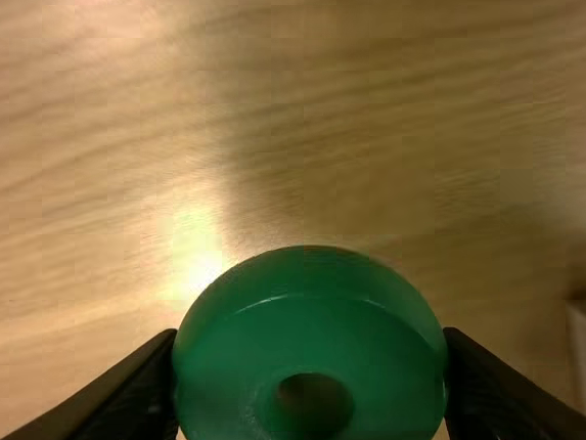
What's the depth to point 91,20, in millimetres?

133mm

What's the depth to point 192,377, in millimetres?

74mm

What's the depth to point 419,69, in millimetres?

138mm

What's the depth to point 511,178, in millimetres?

149mm

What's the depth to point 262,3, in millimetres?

132mm

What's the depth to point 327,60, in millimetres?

137mm

